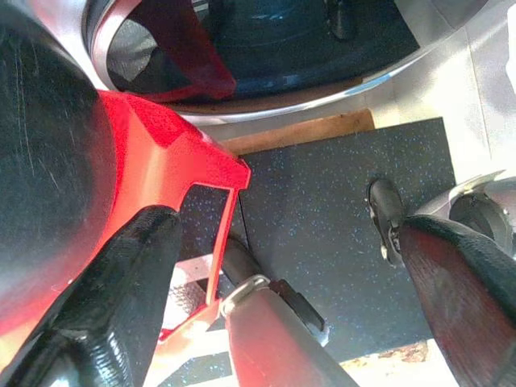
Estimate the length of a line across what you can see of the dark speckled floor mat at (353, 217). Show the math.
Real span ≈ 47.1 cm
Opposite edges: (338, 138), (379, 350)
Span in the image = √((379 − 338)² + (350 − 138)²) = 216 px
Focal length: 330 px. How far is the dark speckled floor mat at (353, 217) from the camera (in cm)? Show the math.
Distance from the camera = focal length × real span / span in the image = 330 × 47.1 / 216 = 72.0 cm
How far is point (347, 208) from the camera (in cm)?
69.1
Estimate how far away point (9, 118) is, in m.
0.11
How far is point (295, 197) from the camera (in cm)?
68.4
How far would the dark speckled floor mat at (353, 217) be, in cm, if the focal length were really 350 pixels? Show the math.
Distance from the camera = focal length × real span / span in the image = 350 × 47.1 / 216 = 76.3 cm
